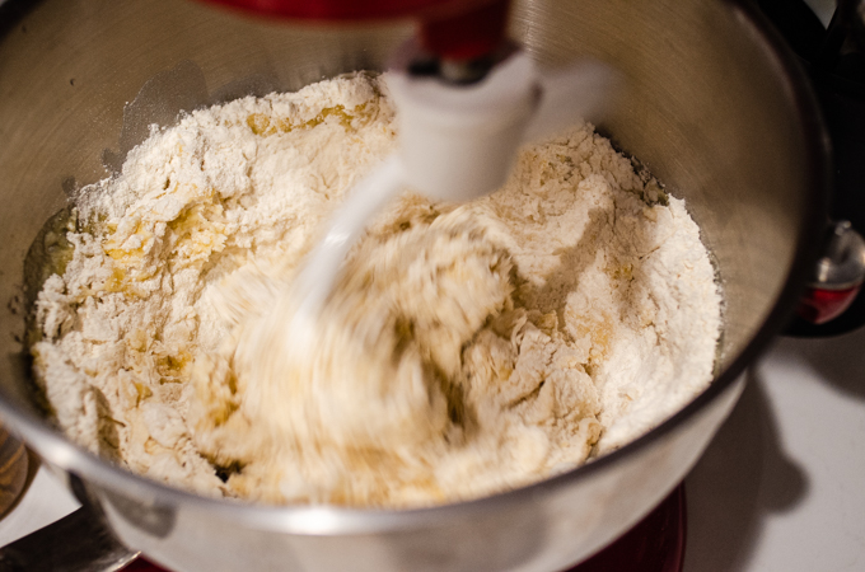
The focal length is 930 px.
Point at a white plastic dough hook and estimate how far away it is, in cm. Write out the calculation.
Pixel: (453, 148)
Edges: (293, 285), (601, 64)
Size in pixels = √((601 − 293)² + (285 − 64)²) = 379 px
True size ≈ 8.2 cm
Depth = focal length × true size ÷ size in pixels = 930 × 8.2 ÷ 379 = 20.1 cm
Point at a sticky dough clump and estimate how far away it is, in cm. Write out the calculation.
Pixel: (397, 323)
Edges: (36, 308), (718, 318)
Size in pixels = √((718 − 36)² + (318 − 308)²) = 682 px
True size ≈ 20.4 cm
Depth = focal length × true size ÷ size in pixels = 930 × 20.4 ÷ 682 = 27.8 cm
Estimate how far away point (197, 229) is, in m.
0.302
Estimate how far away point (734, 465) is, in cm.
29.7
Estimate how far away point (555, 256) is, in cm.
29.6
